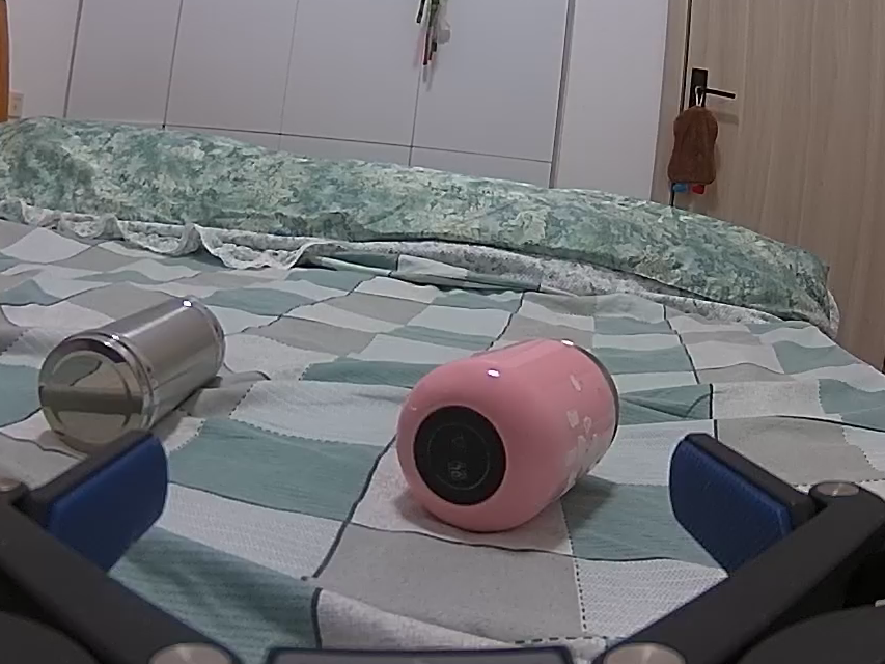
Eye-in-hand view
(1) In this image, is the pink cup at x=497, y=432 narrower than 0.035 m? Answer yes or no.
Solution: No.
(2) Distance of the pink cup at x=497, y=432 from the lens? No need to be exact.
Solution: Depth: 32 cm.
